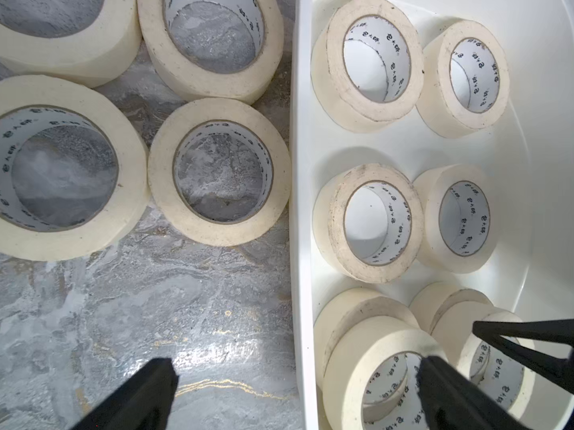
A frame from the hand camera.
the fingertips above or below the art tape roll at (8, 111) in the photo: Below.
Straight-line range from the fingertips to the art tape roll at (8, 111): 9.3 inches.
